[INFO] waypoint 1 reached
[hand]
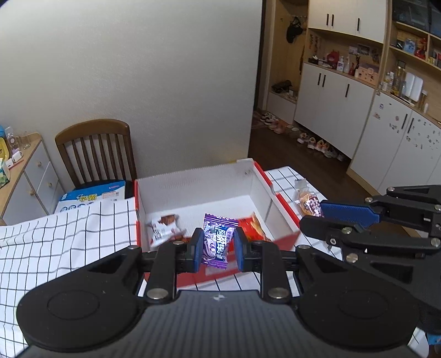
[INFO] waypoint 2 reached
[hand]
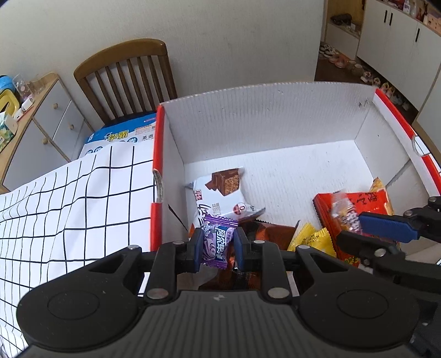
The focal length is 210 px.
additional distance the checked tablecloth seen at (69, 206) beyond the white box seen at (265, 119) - 3.6cm
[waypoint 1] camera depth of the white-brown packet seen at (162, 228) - 39.9cm
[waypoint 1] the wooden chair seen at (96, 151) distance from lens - 98.5cm
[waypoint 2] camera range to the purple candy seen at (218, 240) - 14.5cm
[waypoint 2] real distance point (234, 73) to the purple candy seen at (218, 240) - 96.0cm
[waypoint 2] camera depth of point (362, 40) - 137.4cm
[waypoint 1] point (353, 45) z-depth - 155.3cm
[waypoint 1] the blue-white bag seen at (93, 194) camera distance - 93.2cm
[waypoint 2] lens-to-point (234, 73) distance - 90.6cm
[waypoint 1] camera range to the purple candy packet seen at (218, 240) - 14.6cm
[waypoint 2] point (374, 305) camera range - 4.2cm
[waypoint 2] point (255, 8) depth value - 62.9cm
